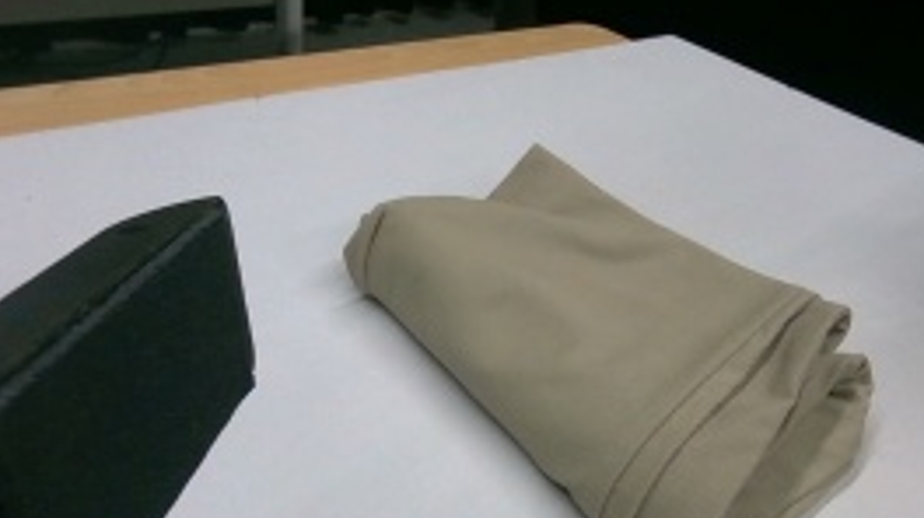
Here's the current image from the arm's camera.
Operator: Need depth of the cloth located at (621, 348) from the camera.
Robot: 25.3 cm
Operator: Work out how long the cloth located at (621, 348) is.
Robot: 18.3 cm
